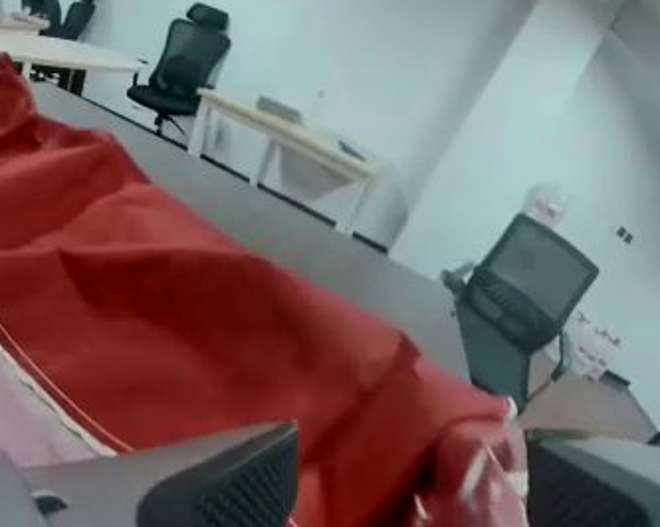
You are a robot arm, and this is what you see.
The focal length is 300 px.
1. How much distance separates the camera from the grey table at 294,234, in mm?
507 millimetres
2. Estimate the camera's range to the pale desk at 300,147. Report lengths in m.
1.444 metres
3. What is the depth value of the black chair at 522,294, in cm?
111.6 centimetres
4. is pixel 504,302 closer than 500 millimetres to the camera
nope
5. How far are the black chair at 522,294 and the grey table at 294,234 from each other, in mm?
1086 millimetres
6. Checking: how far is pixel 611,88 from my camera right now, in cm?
149.3 centimetres
